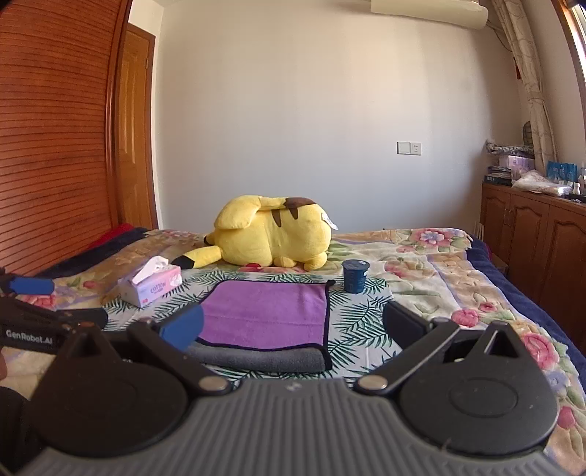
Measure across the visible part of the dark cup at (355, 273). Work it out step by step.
Actual span ≈ 8.0 cm
Edge pixels: (355, 259), (355, 293)
Apparent span = 293 − 259 = 34 px
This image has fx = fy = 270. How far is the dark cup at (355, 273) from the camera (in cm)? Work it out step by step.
Distance = focal length × actual span ÷ apparent span = 270 × 8.0 ÷ 34 = 63.5 cm
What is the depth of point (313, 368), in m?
0.358
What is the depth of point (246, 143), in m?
1.776
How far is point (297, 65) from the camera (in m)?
1.569
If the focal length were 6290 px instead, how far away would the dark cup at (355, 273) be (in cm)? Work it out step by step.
Distance = focal length × actual span ÷ apparent span = 6290 × 8.0 ÷ 34 = 1480.0 cm
